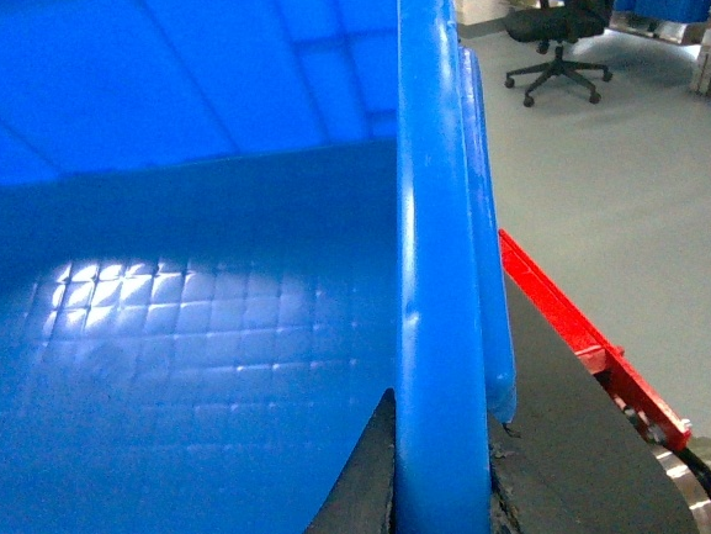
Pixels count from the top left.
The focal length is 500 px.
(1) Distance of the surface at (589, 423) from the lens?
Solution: 0.39 m or so.
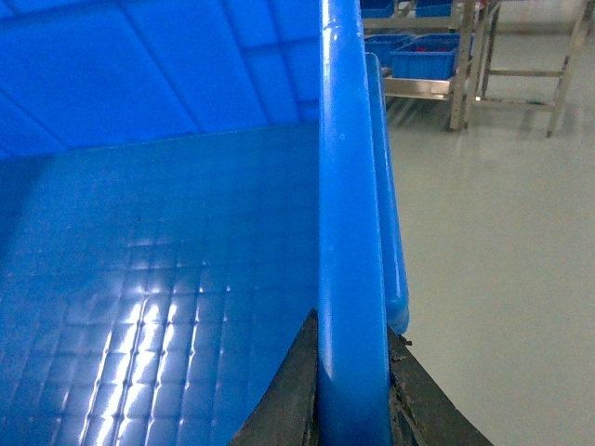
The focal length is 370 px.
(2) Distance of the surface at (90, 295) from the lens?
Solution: 0.28 m or so.
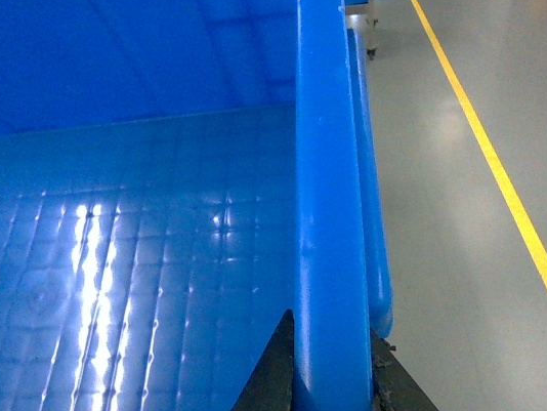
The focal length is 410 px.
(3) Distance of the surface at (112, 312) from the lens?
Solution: 0.27 m or so.
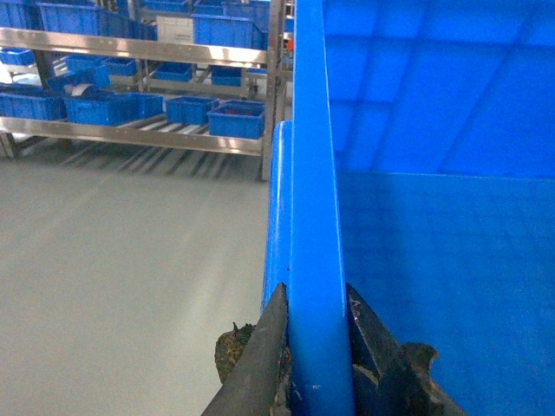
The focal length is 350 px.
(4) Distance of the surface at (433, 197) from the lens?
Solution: 0.30 m or so.
